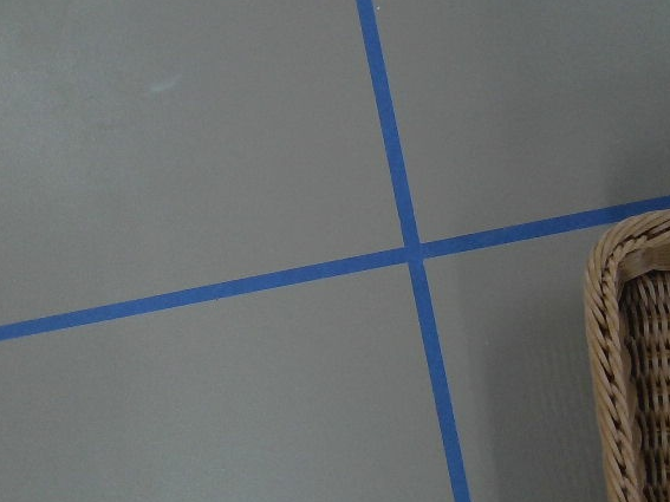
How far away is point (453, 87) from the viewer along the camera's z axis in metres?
0.355

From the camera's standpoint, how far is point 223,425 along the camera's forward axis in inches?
14.63

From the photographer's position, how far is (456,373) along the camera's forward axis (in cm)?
35.4

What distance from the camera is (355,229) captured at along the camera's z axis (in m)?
0.362

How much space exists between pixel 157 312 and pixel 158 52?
0.180 m

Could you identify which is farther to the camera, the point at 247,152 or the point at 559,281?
the point at 247,152

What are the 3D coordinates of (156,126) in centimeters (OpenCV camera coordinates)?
(-12.3, -8.6, 37.8)

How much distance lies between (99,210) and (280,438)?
0.200m

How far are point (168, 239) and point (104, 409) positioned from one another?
127 millimetres

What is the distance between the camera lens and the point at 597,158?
344 mm

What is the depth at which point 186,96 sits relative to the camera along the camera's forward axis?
37.5cm

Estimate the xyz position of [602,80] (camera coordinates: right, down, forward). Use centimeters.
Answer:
(16.8, -10.7, 34.4)

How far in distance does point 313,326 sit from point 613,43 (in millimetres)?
263

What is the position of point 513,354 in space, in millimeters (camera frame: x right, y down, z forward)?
(113, 66, 350)

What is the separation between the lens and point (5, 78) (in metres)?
0.391

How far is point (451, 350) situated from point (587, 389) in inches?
3.39

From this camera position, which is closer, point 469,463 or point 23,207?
point 469,463

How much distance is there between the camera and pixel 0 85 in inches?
15.40

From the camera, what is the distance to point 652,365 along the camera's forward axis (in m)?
0.325

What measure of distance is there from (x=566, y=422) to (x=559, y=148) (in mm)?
173
